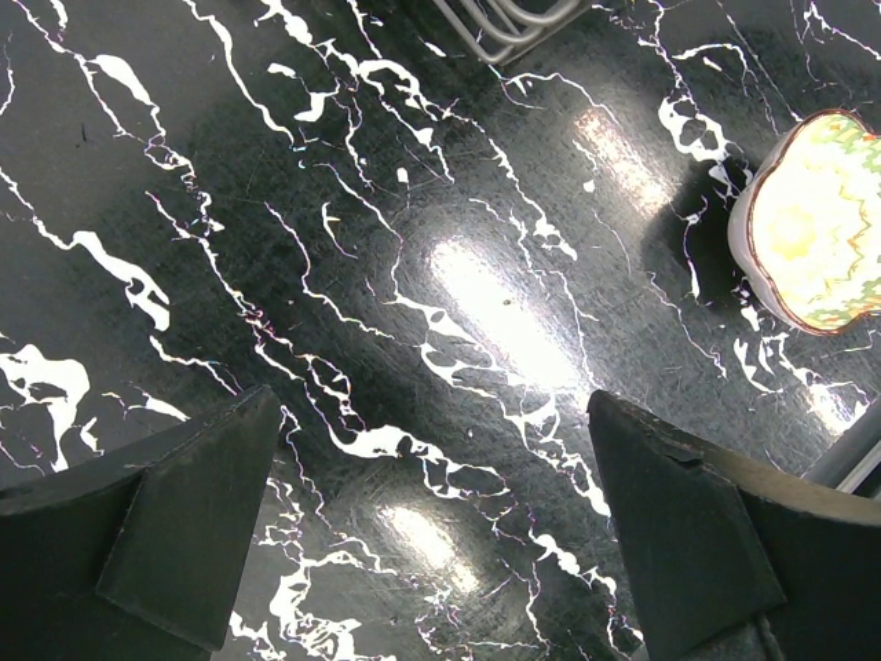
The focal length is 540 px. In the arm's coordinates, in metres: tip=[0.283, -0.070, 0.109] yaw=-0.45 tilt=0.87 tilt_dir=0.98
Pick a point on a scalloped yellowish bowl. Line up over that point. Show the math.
Scalloped yellowish bowl: pixel (812, 221)
Going straight down, the gripper lands at: (402, 376)
Error right in the picture ≈ 0.208 m
Error up in the picture ≈ 0.079 m
Picture right, in the arm's axes = (cos(yaw), sin(yaw)) = (cos(-0.45), sin(-0.45)) = (0.900, -0.435)
Picture up, in the arm's axes = (-sin(yaw), cos(yaw)) = (0.435, 0.900)
Move = error right × picture right + error up × picture up = 0.208 × (0.900, -0.435) + 0.079 × (0.435, 0.900) = (0.222, -0.019) m
Target = tip + move = (0.283, -0.070) + (0.222, -0.019) = (0.505, -0.089) m
Length of the move = √(0.222² + (-0.019)²) = 0.223 m
Already lined up (within 0.02 m)? 0.223 ≥ 0.02, so no
